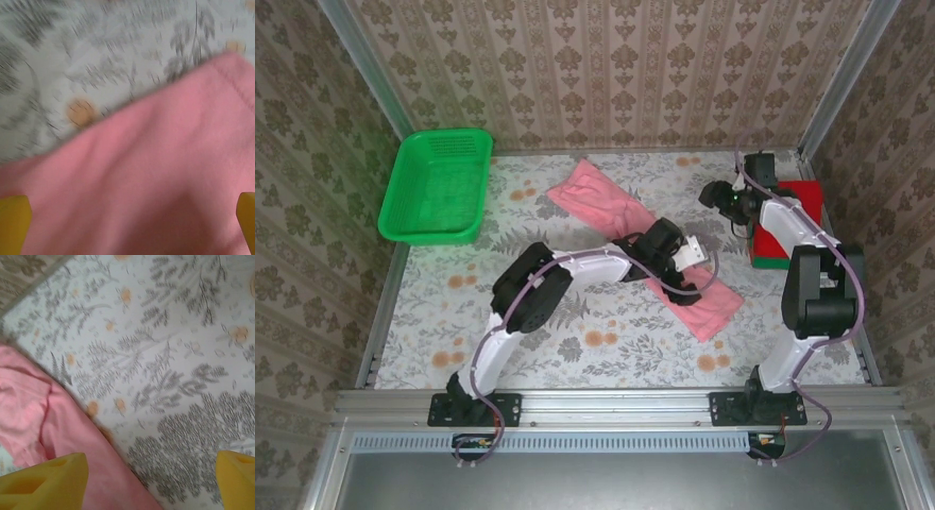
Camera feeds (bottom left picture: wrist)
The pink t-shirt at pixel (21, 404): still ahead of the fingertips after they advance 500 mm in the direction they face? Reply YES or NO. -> NO
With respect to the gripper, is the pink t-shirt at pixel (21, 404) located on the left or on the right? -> left
